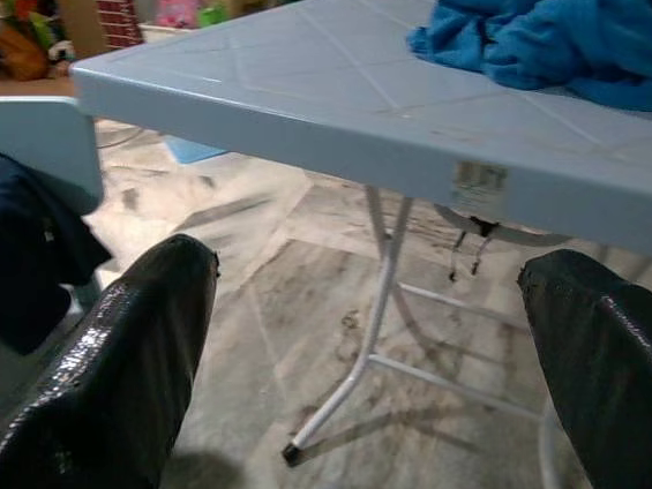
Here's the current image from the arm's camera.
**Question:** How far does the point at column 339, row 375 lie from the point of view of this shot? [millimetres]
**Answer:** About 1041 mm

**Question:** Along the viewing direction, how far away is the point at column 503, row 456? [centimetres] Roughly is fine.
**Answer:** About 89 cm

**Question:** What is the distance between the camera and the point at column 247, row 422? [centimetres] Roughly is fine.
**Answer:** About 96 cm

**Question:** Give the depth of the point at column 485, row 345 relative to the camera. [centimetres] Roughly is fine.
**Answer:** About 111 cm

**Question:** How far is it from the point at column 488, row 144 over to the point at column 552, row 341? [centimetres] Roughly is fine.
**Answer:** About 24 cm

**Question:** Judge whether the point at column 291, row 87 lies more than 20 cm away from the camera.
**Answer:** Yes

